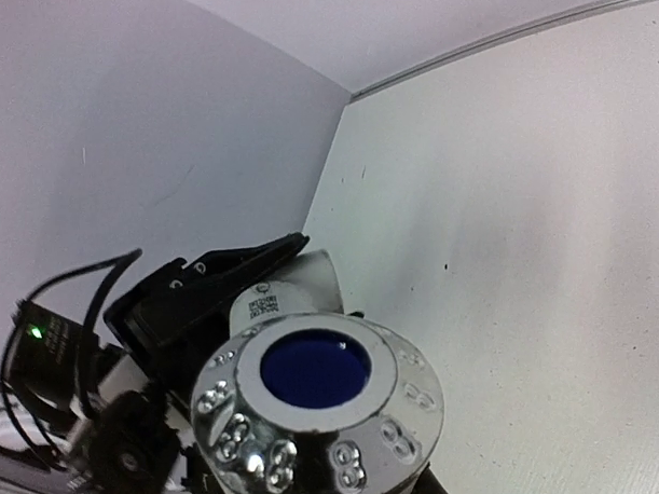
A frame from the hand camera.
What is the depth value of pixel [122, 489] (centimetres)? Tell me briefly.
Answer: Estimated at 9.2 centimeters.
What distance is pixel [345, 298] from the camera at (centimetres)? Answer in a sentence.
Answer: It's 56.1 centimeters away.
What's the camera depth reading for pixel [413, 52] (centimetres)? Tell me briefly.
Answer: 60.6 centimeters from the camera.
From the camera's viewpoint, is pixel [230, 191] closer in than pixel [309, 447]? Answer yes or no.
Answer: no
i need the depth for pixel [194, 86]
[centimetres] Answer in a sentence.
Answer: Pixel [194, 86] sits about 64.1 centimeters away.
